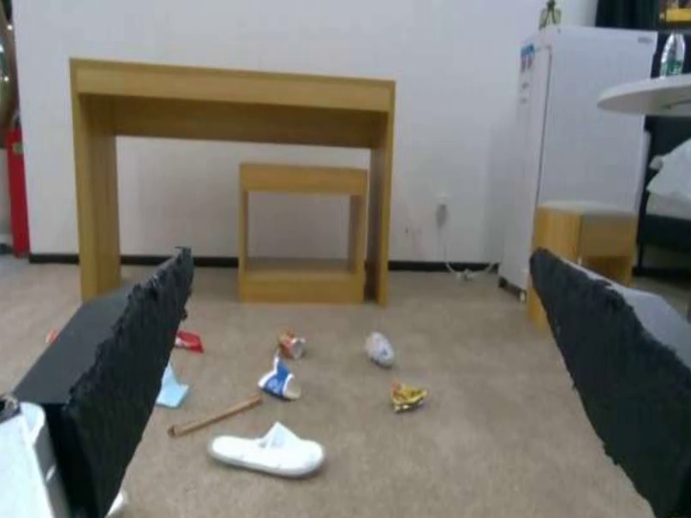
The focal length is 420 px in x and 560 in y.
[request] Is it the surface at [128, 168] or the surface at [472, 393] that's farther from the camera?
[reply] the surface at [128, 168]
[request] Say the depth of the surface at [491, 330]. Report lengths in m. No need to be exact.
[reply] 1.7 m
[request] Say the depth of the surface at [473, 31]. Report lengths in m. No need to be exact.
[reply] 2.4 m
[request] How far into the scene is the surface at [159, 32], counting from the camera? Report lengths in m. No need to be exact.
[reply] 2.1 m
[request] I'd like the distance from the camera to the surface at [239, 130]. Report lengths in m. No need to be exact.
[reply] 2.0 m
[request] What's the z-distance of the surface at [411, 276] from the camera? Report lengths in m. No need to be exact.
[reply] 2.4 m
